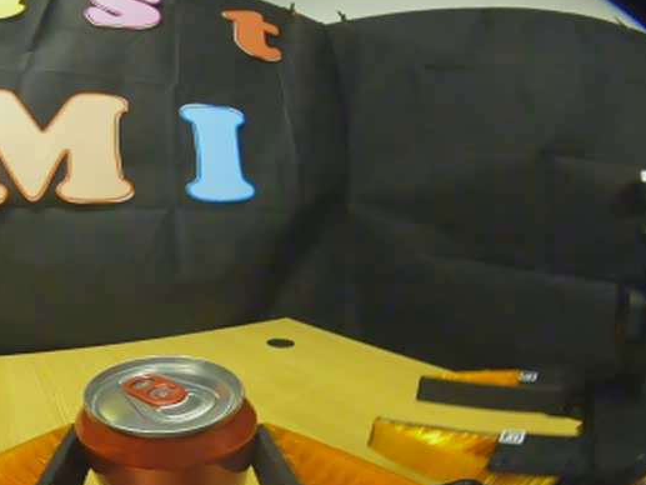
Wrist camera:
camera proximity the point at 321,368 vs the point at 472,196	point at 321,368
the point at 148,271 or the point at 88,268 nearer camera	point at 88,268
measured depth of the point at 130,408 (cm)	11
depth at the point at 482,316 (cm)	92
